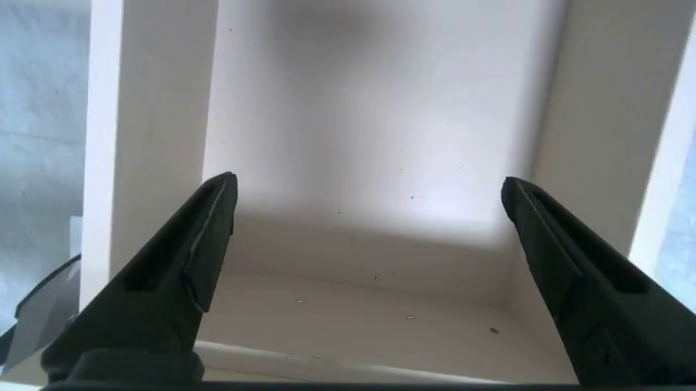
- camera distance difference pixel (45, 151) vs pixel (158, 190) (inches): 17.6
- camera distance difference pixel (70, 189) vs pixel (128, 40) (inches): 20.0
- camera distance difference pixel (26, 198) vs pixel (629, 106) (inches): 20.5
